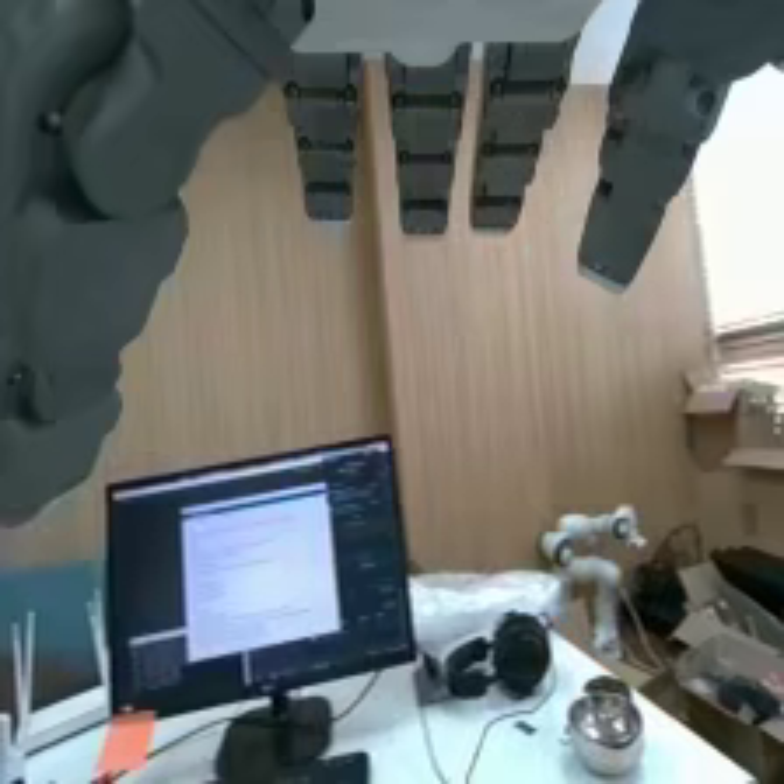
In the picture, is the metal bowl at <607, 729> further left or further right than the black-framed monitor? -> right
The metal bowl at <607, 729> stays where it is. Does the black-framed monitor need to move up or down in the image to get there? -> down
